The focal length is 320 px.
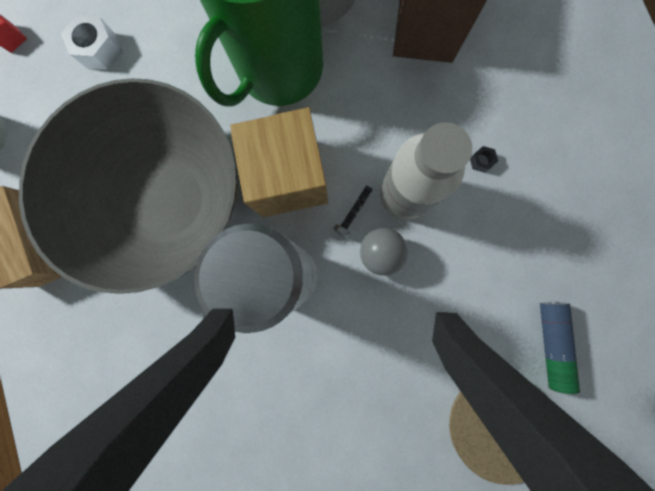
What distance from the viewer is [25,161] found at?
0.776 feet

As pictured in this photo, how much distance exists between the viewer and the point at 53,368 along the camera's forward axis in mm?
281

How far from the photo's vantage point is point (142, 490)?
0.885 feet

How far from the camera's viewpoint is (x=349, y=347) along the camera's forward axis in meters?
0.275

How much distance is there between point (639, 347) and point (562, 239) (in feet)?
0.358

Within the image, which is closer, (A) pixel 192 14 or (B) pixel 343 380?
(B) pixel 343 380

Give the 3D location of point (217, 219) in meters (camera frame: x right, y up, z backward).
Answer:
(-0.095, 0.023, -0.273)

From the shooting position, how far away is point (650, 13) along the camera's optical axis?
1066mm

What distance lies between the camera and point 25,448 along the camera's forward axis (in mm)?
276

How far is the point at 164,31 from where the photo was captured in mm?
307

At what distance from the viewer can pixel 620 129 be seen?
11.25 inches

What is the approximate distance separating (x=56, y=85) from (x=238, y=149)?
8.93 inches

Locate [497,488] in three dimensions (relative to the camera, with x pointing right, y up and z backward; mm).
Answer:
(142, -202, -262)

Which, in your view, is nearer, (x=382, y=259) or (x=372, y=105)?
(x=382, y=259)

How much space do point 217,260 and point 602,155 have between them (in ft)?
1.116

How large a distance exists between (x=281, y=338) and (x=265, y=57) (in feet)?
0.735

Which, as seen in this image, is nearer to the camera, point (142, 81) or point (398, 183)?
point (398, 183)
